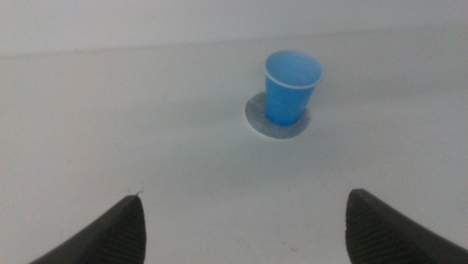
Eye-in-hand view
Measured sideways from the fingers, the position of the cup at (293, 69) is 7.3 cm right.
